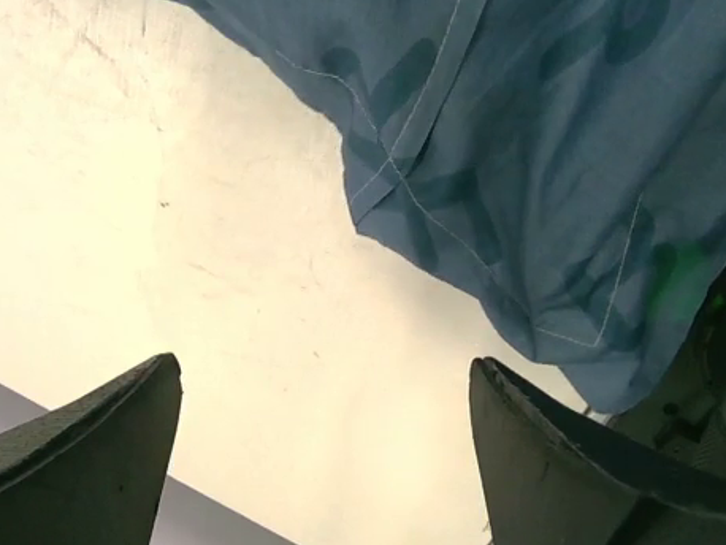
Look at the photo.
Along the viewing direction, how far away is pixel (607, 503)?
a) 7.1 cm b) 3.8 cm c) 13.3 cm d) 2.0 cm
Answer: a
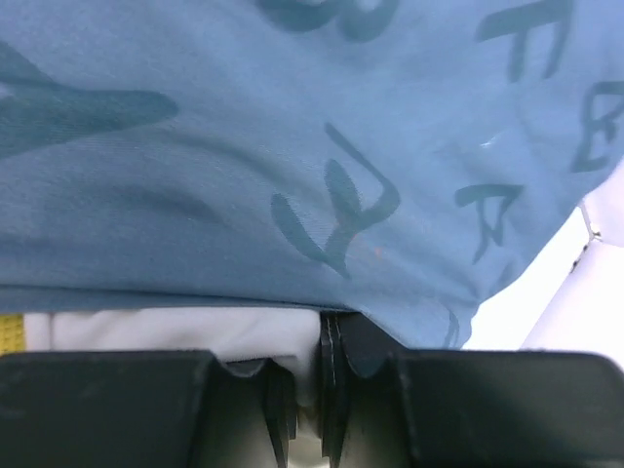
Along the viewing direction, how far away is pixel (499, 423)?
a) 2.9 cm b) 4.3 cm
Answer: a
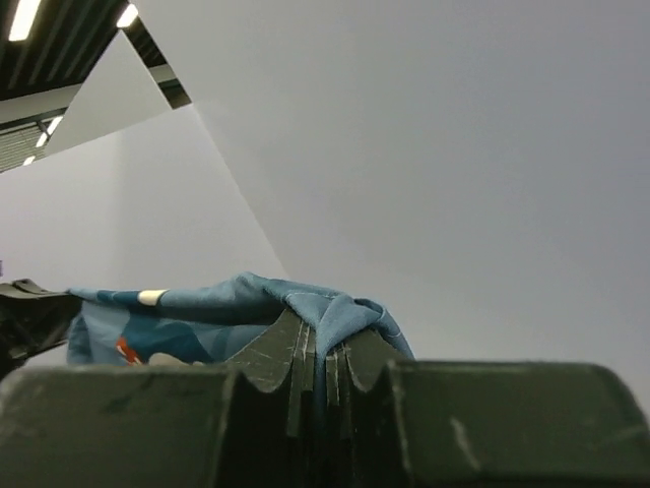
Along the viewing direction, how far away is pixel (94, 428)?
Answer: 2.9 cm
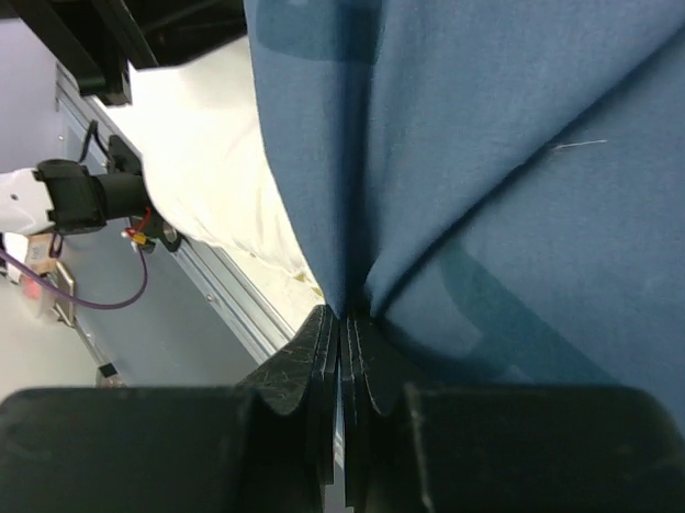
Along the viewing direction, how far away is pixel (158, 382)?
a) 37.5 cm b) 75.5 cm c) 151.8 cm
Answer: b
